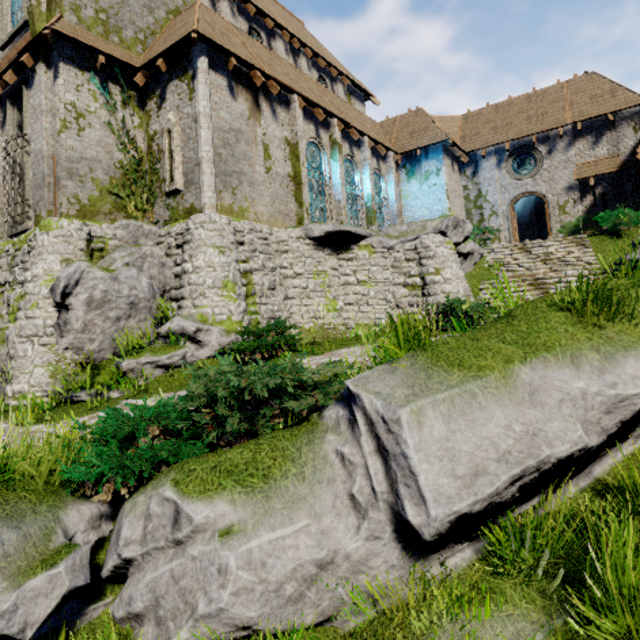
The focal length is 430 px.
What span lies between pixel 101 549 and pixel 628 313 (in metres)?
7.00

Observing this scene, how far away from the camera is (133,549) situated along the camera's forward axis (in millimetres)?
4774

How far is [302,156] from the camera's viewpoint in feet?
56.4

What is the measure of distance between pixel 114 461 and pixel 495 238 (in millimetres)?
24791

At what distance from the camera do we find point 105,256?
13055 millimetres

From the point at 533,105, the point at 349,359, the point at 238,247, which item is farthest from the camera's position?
the point at 533,105

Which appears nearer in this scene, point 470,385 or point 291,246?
point 470,385

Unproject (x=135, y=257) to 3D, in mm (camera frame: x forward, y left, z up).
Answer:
(12319, 5386, 1844)

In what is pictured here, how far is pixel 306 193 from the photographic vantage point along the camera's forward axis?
17298 millimetres

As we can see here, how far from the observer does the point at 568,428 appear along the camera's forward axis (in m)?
4.57

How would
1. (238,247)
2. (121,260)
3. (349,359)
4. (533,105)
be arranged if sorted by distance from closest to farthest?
1. (349,359)
2. (121,260)
3. (238,247)
4. (533,105)

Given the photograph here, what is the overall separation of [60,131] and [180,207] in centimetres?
415

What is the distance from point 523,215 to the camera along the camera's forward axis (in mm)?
29747

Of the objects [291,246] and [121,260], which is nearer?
[121,260]

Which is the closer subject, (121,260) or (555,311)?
(555,311)

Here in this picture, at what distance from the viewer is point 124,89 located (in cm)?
1427

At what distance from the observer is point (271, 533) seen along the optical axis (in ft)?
14.9

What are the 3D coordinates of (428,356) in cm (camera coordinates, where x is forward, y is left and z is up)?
(536, -130, -42)

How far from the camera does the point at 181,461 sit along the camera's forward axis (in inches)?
203

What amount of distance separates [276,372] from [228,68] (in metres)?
13.2

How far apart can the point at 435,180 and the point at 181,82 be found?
1539 centimetres

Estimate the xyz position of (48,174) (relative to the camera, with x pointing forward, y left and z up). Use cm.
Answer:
(1286, 847, 454)

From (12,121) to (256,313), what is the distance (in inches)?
450
